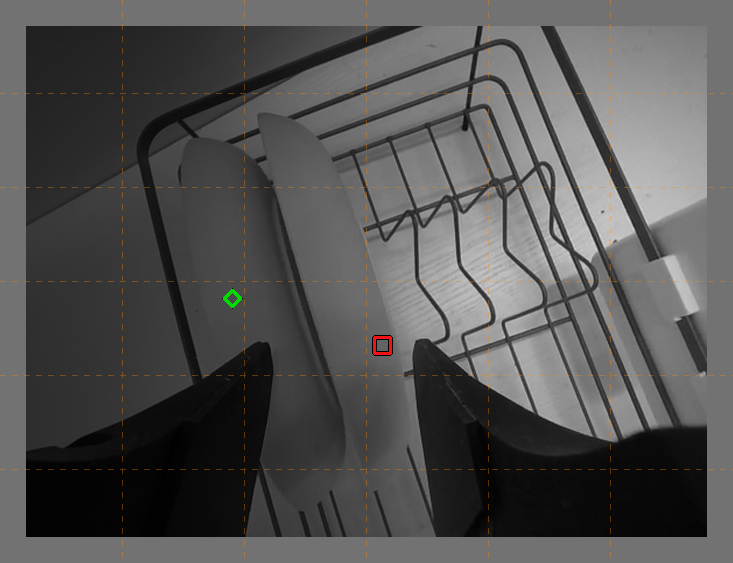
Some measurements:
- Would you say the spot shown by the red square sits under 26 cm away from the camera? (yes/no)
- yes
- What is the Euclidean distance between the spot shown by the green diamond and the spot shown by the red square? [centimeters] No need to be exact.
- Roughly 5 cm.
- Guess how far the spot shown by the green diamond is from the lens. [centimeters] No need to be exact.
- 16 cm from the camera.
